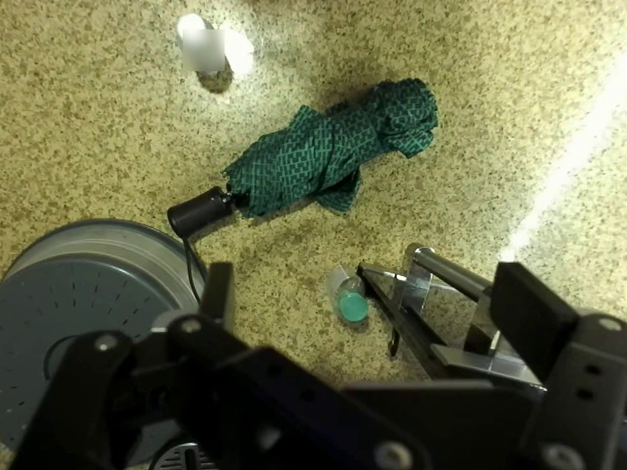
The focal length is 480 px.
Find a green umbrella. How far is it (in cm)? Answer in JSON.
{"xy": [298, 164], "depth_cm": 43.8}
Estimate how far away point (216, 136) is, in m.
0.497
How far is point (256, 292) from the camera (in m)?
0.514
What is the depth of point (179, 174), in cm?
50.2
